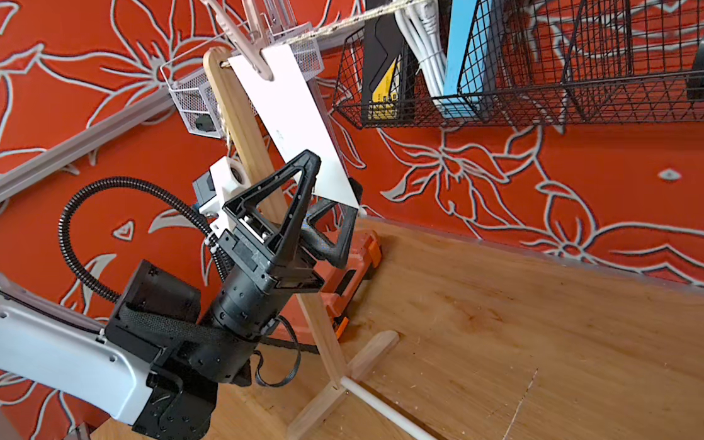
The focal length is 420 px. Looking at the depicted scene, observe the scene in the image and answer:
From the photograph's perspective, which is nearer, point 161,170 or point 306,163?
point 306,163

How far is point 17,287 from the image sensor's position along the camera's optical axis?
0.324 m

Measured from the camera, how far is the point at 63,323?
0.338m

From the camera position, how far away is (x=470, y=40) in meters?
0.508

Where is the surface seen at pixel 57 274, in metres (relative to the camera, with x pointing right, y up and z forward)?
(-0.526, -0.091, 0.677)

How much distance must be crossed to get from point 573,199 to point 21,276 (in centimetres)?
89.1

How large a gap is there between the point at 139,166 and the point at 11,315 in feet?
1.592

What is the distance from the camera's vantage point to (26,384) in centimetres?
66.3

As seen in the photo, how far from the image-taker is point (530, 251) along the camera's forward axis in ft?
2.547

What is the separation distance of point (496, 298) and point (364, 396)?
255 millimetres

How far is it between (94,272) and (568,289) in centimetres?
78.7

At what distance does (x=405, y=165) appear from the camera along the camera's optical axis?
2.950 ft

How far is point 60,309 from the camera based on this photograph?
346 mm

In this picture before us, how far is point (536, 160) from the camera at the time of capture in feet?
2.280

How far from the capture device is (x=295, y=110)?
344mm

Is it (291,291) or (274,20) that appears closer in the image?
(291,291)

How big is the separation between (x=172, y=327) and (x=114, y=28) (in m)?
0.591

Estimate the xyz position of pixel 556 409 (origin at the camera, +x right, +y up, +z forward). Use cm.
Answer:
(22.6, -20.2, 51.2)

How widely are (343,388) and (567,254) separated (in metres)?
0.413

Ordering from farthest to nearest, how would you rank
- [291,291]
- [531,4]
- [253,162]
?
[531,4] → [253,162] → [291,291]

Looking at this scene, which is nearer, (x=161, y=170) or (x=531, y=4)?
(x=531, y=4)

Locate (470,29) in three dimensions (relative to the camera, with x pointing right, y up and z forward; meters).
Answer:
(0.123, 0.193, 0.497)

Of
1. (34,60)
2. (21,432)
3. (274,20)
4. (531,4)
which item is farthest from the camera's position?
(274,20)
